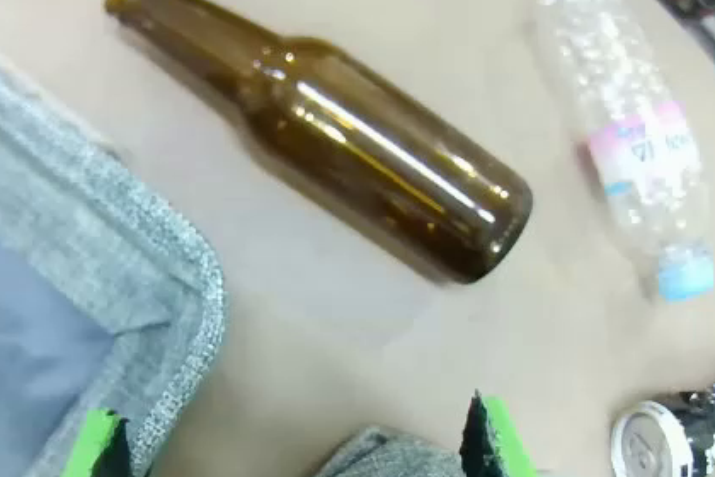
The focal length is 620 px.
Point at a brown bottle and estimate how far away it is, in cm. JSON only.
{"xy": [327, 126], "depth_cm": 23.0}
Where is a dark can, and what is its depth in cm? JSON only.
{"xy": [712, 418], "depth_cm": 24.7}
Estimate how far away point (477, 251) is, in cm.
23.7
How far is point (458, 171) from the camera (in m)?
0.233
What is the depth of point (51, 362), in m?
0.244
